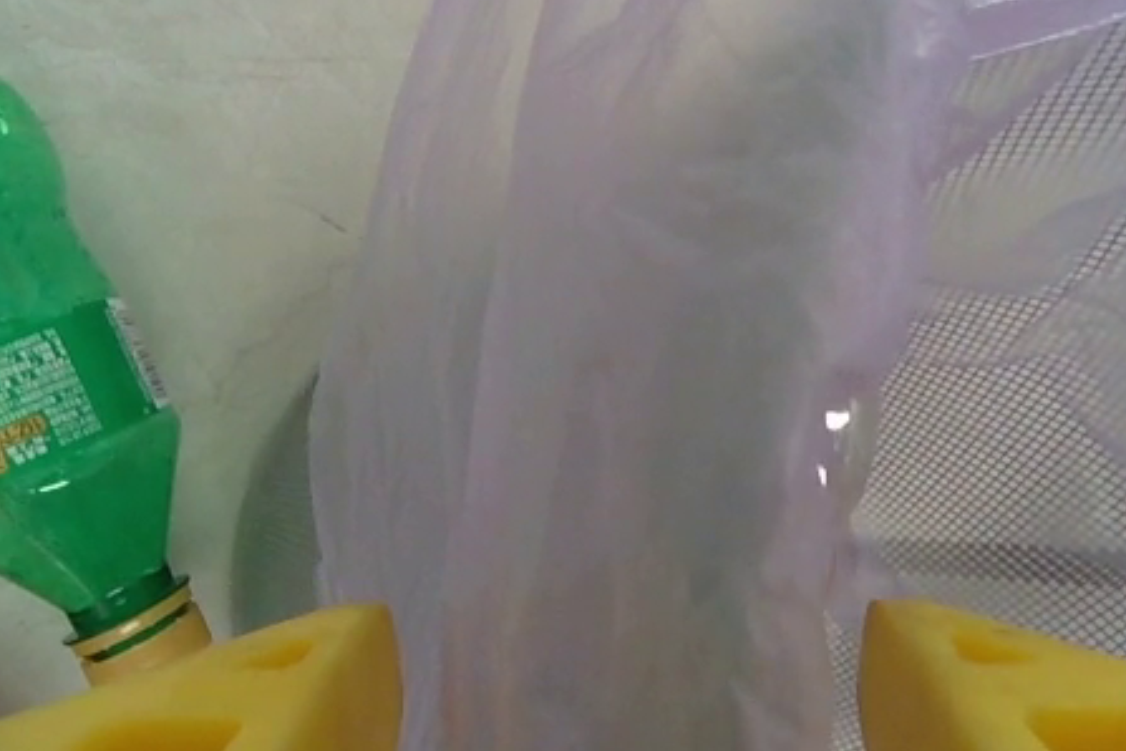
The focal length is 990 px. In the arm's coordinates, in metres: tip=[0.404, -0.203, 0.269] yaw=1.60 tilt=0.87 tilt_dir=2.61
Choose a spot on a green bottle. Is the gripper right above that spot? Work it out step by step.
Green bottle: at (6, 379)
Going straight down, the gripper lands at: (191, 574)
Error right in the image ≈ -0.054 m
Error up in the image ≈ 0.047 m
Image right, in the arm's axes = (cos(yaw), sin(yaw)) = (cos(1.60), sin(1.60)) = (-0.029, 1.000)
Image up, in the arm's axes = (-sin(yaw), cos(yaw)) = (-1.000, -0.029)
Move = error right × image right + error up × image up = -0.054 × (-0.029, 1.000) + 0.047 × (-1.000, -0.029) = (-0.045, -0.055) m
New position = tip + move = (0.404, -0.203) + (-0.045, -0.055) = (0.359, -0.258) m
Length of the move = √((-0.045)² + (-0.055)²) = 0.071 m
Lined up (within 0.02 m)? 0.071 ≥ 0.02, so no
